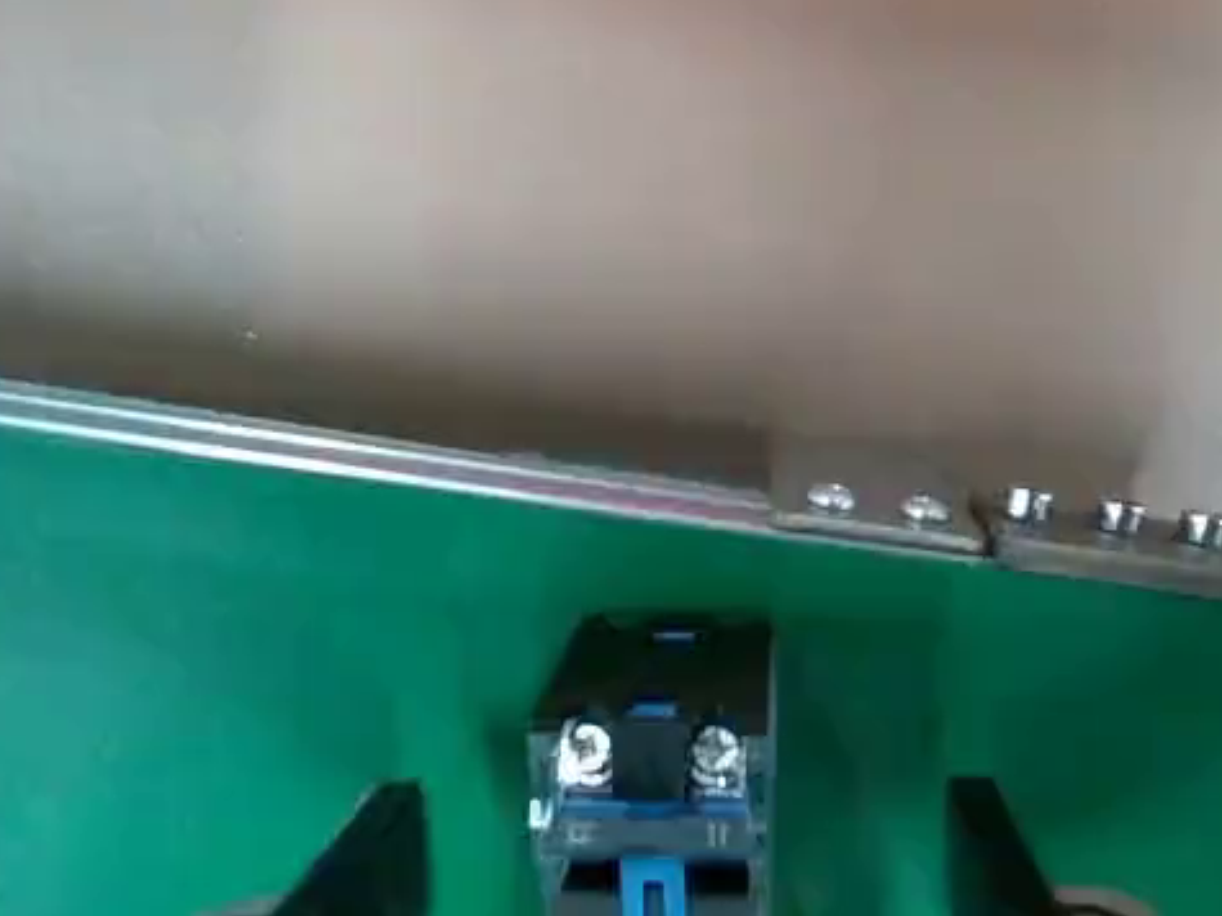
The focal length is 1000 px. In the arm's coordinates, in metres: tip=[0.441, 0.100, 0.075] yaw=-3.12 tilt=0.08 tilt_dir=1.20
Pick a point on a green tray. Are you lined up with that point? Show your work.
Green tray: pixel (212, 626)
Going straight down, the gripper lands at: (695, 801)
Gap right in the picture ≈ -0.079 m
Gap up in the picture ≈ 0.026 m
Picture right, in the arm's axes = (cos(yaw), sin(yaw)) = (cos(-3.12), sin(-3.12)) = (-1.000, -0.022)
Picture up, in the arm's axes = (-sin(yaw), cos(yaw)) = (0.022, -1.000)
Move = gap right · picture right + gap up · picture up = -0.079 · (-1.000, -0.022) + 0.026 · (0.022, -1.000) = (0.080, -0.024) m
Target = tip + move = (0.441, 0.100) + (0.080, -0.024) = (0.521, 0.076) m
Length of the move = √(0.080² + (-0.024)²) = 0.084 m
Lined up (within 0.02 m)? 0.084 ≥ 0.02, so no
